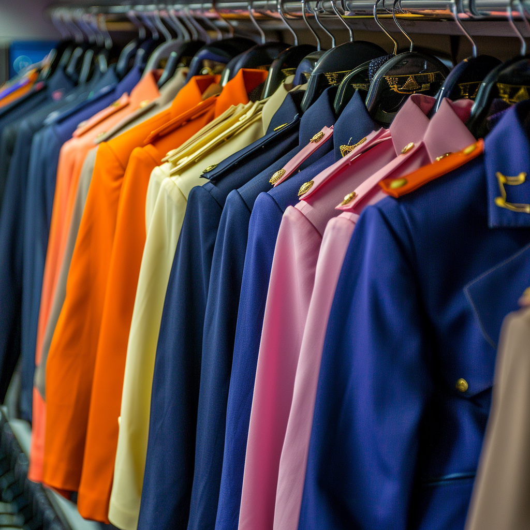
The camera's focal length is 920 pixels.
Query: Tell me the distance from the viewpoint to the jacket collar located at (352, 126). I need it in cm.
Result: 132
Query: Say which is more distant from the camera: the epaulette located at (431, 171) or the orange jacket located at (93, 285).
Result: orange jacket
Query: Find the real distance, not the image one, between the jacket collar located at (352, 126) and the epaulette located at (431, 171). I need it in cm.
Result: 21
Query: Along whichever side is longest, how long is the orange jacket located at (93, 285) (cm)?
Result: 80
